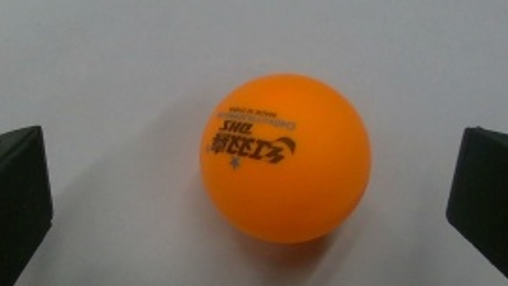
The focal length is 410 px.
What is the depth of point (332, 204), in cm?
8.6
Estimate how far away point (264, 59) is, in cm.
13.7
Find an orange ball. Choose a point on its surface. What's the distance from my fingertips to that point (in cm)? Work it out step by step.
Where the fingertips would meet: pixel (241, 142), depth ≈ 11.2 cm
Orange ball: pixel (286, 158), depth ≈ 8.1 cm
Ahead = object depth − fingertip depth = 8.1 − 11.2 = -3.1 cm
Right of the fingertips ≈ 0.6 cm
Down from the fingertips ≈ 0.3 cm
Total distance = √(ahead² + right² + down²) = √((-3.1)² + 0.6² + 0.3²) = 3.2 cm
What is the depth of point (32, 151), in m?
0.080
